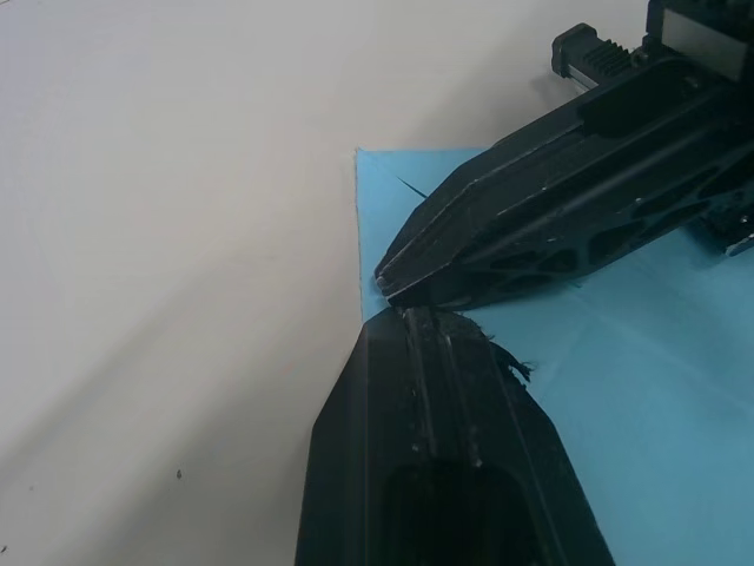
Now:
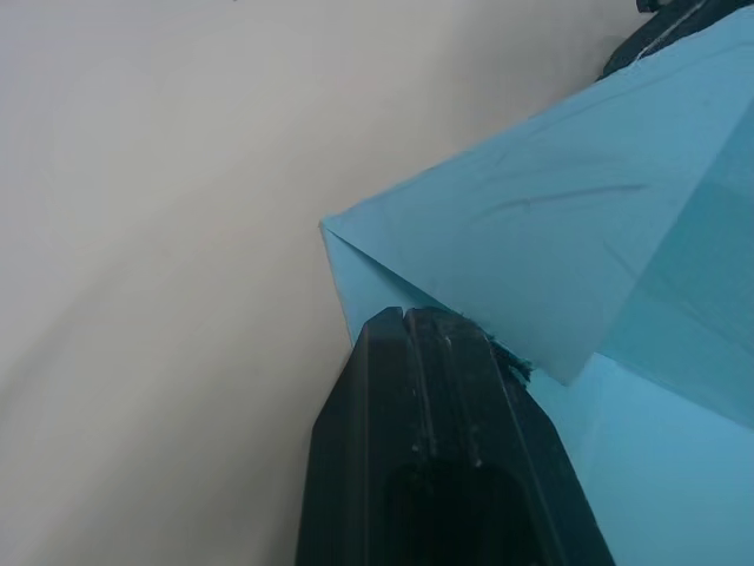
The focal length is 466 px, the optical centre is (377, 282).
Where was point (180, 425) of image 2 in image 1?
[277, 368]
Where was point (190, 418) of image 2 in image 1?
[287, 363]
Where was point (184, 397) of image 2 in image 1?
[284, 345]
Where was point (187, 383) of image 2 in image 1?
[289, 333]
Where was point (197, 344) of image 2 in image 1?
[302, 300]
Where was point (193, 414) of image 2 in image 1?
[290, 361]
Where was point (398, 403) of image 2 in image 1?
on the gripper
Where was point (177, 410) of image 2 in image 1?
[276, 355]
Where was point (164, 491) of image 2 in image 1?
[255, 422]
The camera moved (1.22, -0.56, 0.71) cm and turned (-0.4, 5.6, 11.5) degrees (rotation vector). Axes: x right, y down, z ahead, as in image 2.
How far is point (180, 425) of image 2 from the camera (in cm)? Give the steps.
Match in image 1: (277, 368)
Lens distortion: small
Corrected for the turn = (277, 368) rotated by (0.4, -5.6, -11.5) degrees = (248, 390)
Shift in x = 248 - 180 = 68 px
Pixels from centre = 248 - 377 = -129 px
Depth = (focal length × move right - pixels from centre × move ahead) / shift = (466 × 1.22 - (-129) × 0.71) / 68 = (568.52 - (-91.59)) / 68 = 660.11 / 68 = 9.7 cm
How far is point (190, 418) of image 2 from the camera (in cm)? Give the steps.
Match in image 1: (287, 363)
Lens distortion: small
Corrected for the turn = (287, 363) rotated by (0.4, -5.6, -11.5) degrees = (257, 383)
Shift in x = 257 - 190 = 67 px
Pixels from centre = 257 - 377 = -120 px
Depth = (focal length × move right - pixels from centre × move ahead) / shift = (466 × 1.22 - (-120) × 0.71) / 67 = (568.52 - (-85.2)) / 67 = 653.72 / 67 = 9.8 cm
